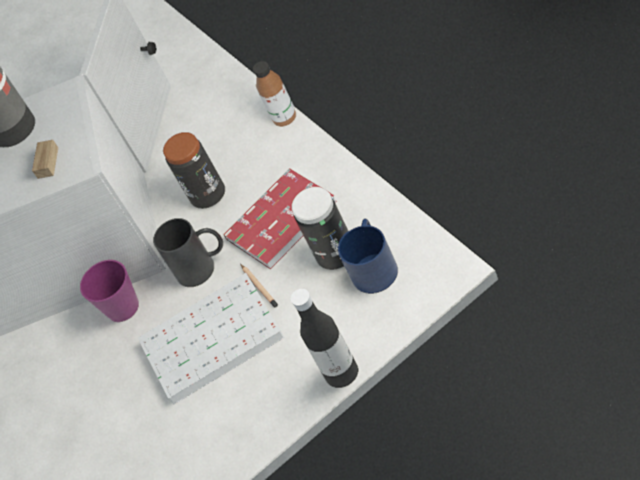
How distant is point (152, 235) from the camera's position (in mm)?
2733

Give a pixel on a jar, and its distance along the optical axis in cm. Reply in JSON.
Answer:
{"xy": [320, 225], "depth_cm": 251.0}

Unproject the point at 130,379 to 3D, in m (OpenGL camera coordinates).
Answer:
(-0.333, -0.245, -2.608)

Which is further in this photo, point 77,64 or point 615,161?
point 615,161

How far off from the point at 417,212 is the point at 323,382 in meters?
0.366

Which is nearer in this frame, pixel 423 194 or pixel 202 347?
pixel 202 347

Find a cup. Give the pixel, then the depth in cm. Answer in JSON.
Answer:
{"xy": [110, 290], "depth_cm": 271.3}

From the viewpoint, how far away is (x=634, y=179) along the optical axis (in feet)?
12.191

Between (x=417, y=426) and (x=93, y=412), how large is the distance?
1.099 m

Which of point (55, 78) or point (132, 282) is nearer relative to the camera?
point (132, 282)

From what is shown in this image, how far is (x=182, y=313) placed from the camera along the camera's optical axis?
8.628 ft

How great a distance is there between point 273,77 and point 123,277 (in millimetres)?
468

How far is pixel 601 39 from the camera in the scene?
4.023 meters

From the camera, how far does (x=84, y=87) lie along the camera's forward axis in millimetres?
2651

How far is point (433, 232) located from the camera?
2600 millimetres

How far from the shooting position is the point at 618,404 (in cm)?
336.1

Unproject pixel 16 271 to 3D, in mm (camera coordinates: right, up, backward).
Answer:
(-540, -56, -2639)

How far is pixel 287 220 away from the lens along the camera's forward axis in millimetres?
2691

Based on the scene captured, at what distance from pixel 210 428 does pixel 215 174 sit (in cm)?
50.9
